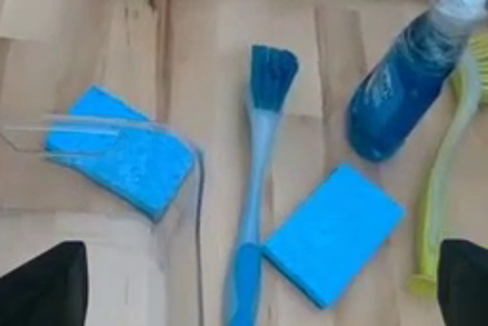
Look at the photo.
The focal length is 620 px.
Prompt: Edge to edge, how wide is the blue sponge @ column 336, row 227?
Response: The physical width of the blue sponge @ column 336, row 227 comes out to 6.2 centimeters.

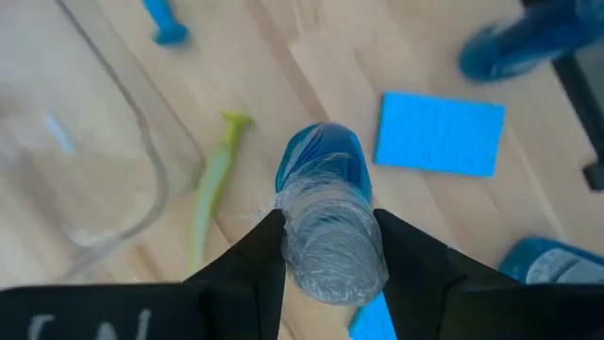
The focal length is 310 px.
Prompt: Edge to edge, how wide is the bottle @ column 332, row 241?
Response: The physical width of the bottle @ column 332, row 241 comes out to 2.9 centimeters.

